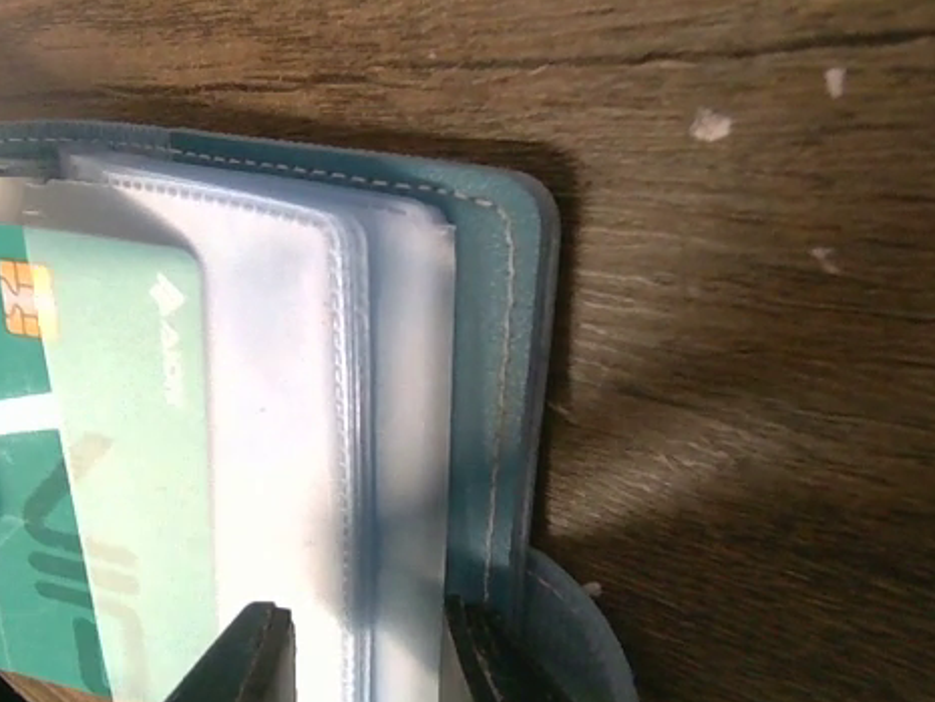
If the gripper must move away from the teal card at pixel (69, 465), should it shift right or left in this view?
right
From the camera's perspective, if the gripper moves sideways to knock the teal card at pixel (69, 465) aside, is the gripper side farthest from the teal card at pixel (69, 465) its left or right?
right
